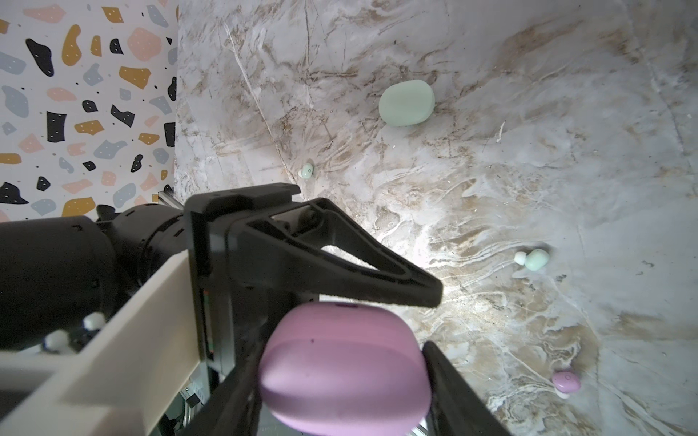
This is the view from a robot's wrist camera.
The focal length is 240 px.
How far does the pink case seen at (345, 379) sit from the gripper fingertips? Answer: About 18 millimeters
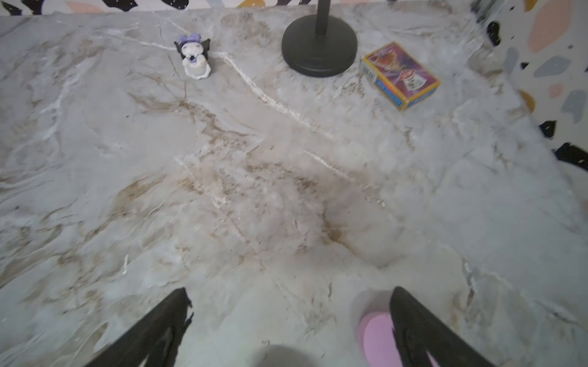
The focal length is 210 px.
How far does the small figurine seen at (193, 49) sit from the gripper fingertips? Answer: About 316 millimeters
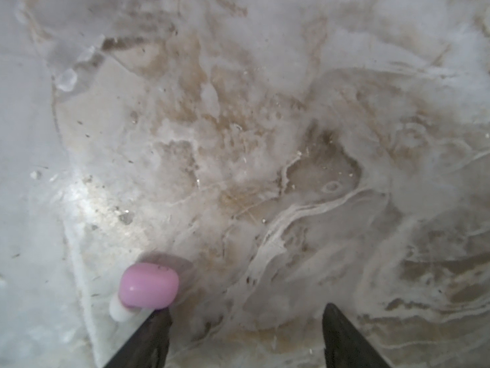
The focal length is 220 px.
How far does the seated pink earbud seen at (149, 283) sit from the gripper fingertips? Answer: About 41 millimeters
